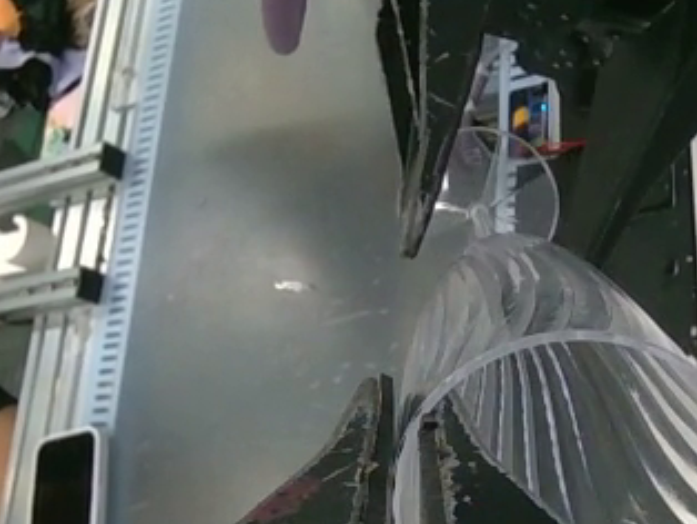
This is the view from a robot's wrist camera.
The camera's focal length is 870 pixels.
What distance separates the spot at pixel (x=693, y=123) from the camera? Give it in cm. 23.3 cm
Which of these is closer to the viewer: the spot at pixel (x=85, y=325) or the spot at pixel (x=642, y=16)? the spot at pixel (x=642, y=16)
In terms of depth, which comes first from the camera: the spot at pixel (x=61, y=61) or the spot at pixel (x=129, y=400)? the spot at pixel (x=129, y=400)
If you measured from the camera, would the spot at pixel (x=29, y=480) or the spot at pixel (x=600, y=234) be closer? the spot at pixel (x=600, y=234)
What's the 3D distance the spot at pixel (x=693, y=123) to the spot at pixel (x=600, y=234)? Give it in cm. 4.3 cm
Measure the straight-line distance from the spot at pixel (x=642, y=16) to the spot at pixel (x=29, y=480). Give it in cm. 66.8 cm
